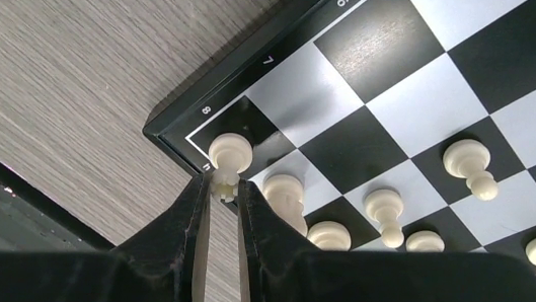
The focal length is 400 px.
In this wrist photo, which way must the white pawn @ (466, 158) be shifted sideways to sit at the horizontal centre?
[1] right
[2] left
[2] left
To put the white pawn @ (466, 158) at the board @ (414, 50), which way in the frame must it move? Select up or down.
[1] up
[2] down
[1] up
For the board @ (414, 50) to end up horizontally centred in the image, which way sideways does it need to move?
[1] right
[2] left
[2] left
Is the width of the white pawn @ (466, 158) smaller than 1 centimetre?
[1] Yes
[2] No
[2] No
